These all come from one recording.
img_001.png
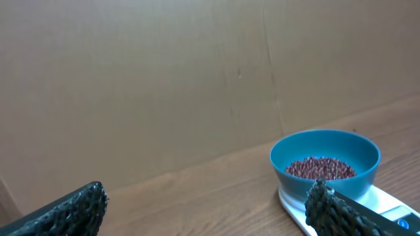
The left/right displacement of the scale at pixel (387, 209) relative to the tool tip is twenty-seven centimetres to the right.
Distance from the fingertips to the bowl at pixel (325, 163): thirty-nine centimetres.
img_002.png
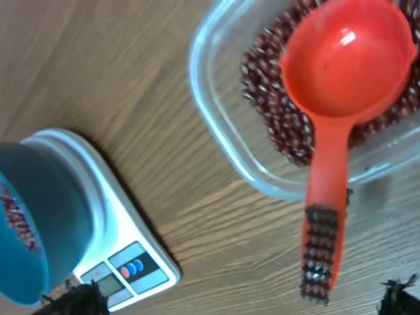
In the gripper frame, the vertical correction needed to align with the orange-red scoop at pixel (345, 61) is six centimetres up.
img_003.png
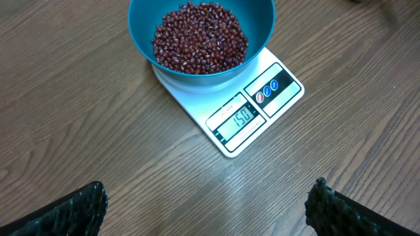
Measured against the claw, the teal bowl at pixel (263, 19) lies right.
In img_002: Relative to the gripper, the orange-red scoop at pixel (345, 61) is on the right.
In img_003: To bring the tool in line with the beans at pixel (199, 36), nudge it left.
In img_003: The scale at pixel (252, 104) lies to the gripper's right.
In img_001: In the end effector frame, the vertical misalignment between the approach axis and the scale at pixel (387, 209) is nineteen centimetres down.
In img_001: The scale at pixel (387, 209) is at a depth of thirty-two centimetres.
